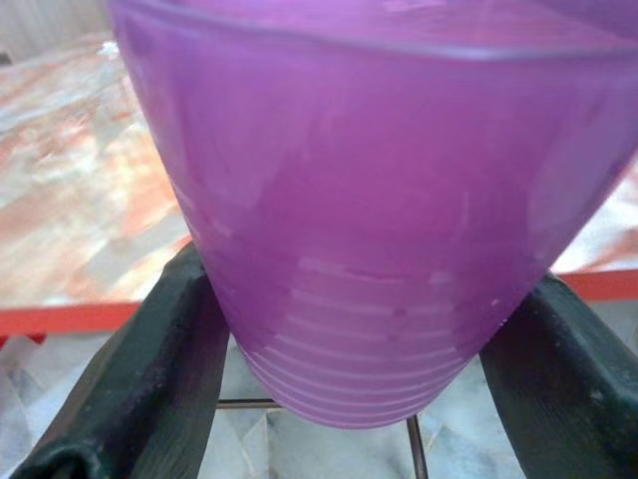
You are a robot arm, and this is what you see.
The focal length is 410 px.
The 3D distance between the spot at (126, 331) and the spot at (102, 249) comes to 0.189 metres.
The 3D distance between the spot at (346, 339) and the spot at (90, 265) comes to 0.203 metres.
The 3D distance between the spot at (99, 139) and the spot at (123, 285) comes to 0.232 metres.
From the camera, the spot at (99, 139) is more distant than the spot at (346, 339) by 0.316 metres.
